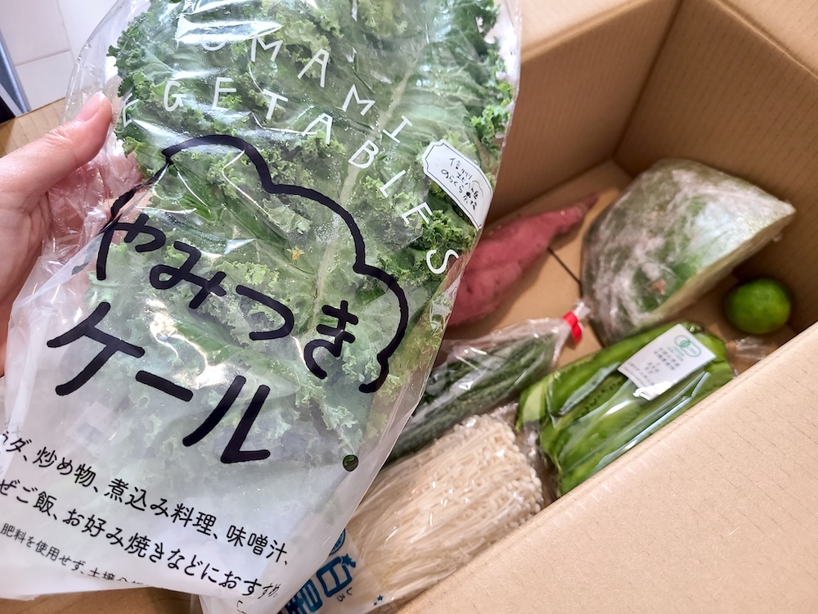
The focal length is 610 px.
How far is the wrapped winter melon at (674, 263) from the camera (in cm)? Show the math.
Edge pixels: (604, 345), (785, 201)
True size: about 20.4 cm
Size in the image = sqrt((785 - 604)^2 + (345 - 201)^2) = 231 px
Depth = focal length * true size / size in the image = 610 * 20.4 / 231 = 53.9 cm
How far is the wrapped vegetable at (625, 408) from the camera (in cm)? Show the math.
Edge pixels: (539, 449), (713, 333)
True size: about 16.9 cm
Size in the image = sqrt((713 - 539)^2 + (449 - 333)^2) = 209 px
Depth = focal length * true size / size in the image = 610 * 16.9 / 209 = 49.3 cm
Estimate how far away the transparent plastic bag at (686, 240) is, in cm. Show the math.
Edge pixels: (602, 344), (783, 200)
True size: about 20.4 cm
Size in the image = sqrt((783 - 602)^2 + (344 - 200)^2) = 231 px
Depth = focal length * true size / size in the image = 610 * 20.4 / 231 = 53.9 cm
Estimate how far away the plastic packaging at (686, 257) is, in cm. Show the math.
Edge pixels: (602, 344), (783, 200)
True size: about 20.4 cm
Size in the image = sqrt((783 - 602)^2 + (344 - 200)^2) = 231 px
Depth = focal length * true size / size in the image = 610 * 20.4 / 231 = 53.9 cm
